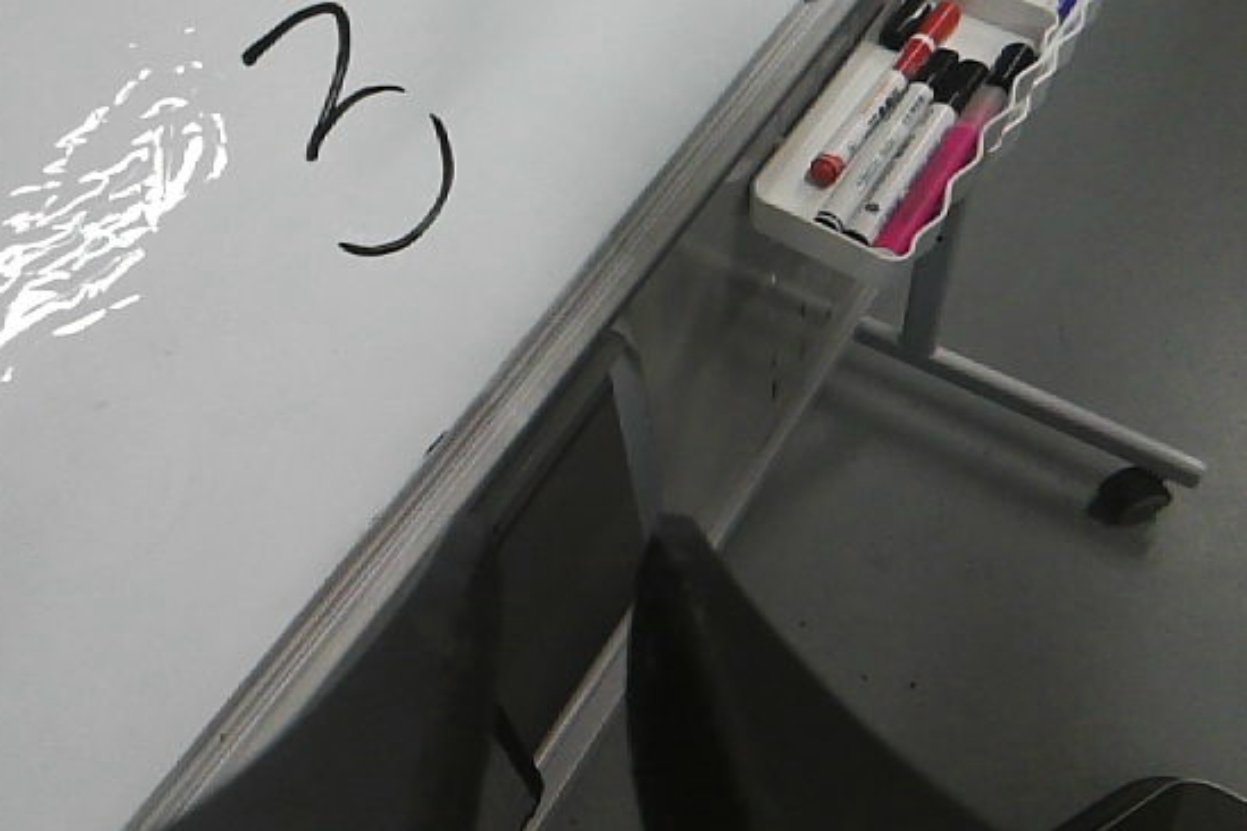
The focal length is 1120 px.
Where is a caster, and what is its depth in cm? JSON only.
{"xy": [1132, 498], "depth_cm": 112.2}
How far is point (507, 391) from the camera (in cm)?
34.2
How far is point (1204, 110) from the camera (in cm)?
143.7
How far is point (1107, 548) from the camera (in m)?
1.133
